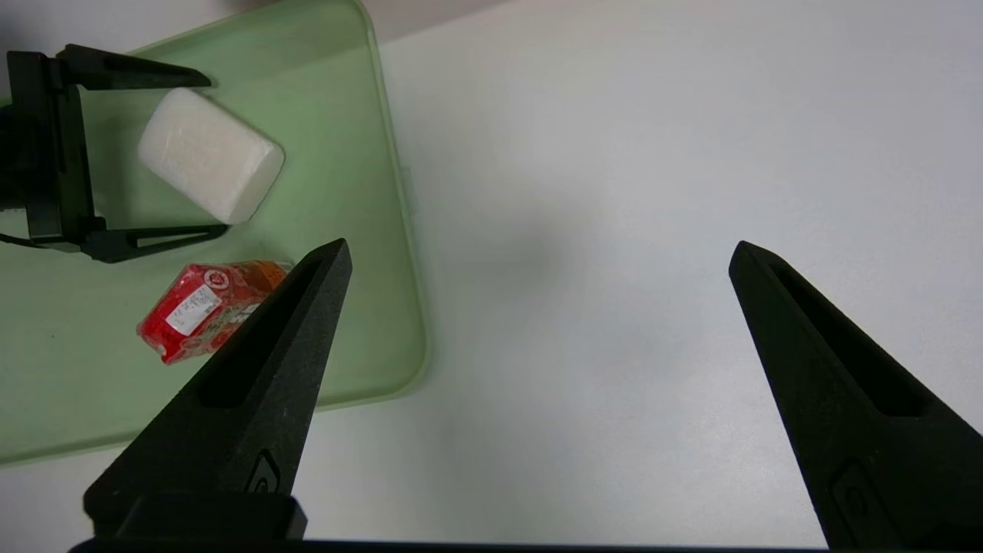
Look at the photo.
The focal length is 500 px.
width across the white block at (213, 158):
0.059 m.
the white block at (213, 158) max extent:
0.090 m.
